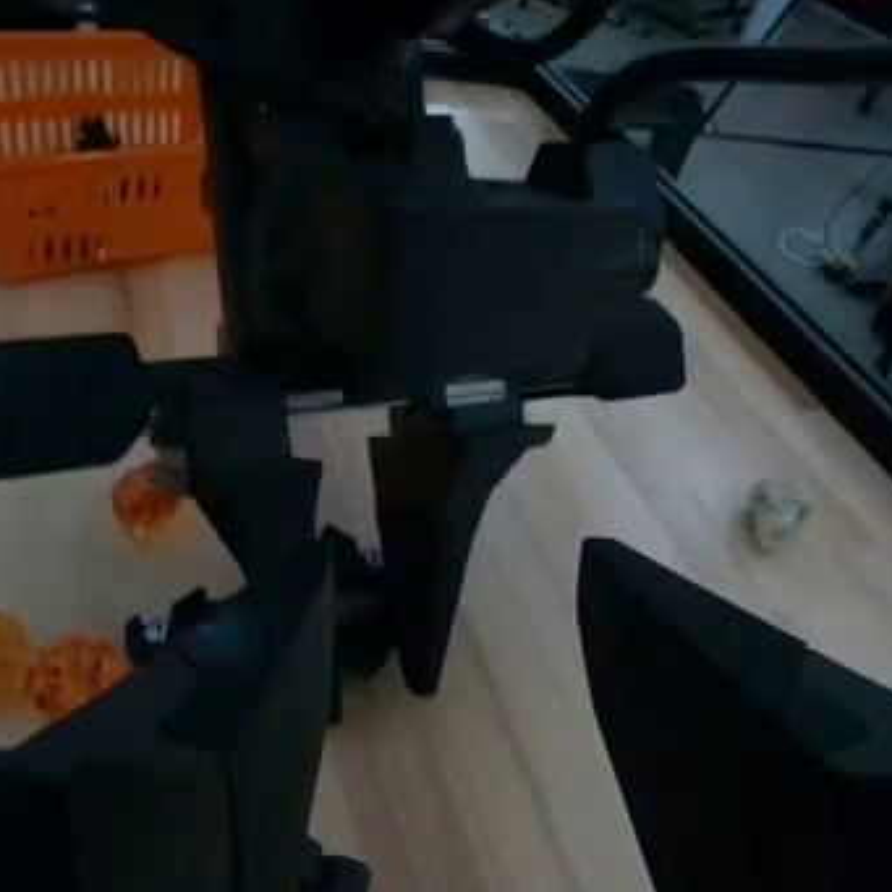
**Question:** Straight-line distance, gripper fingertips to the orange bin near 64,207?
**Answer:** approximately 26.6 centimetres

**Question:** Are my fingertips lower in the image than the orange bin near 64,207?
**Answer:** yes

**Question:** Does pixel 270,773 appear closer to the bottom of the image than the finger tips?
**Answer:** yes

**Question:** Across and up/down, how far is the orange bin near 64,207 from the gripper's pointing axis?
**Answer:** left: 12.7 centimetres; up: 2.2 centimetres

